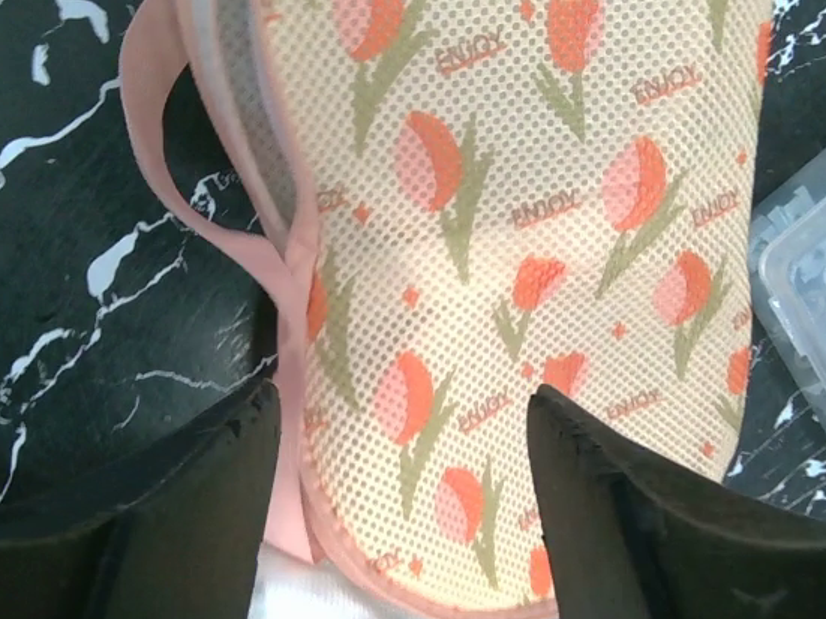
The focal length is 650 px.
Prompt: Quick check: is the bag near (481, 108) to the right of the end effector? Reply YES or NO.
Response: YES

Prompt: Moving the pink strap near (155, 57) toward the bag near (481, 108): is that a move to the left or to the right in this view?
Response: right

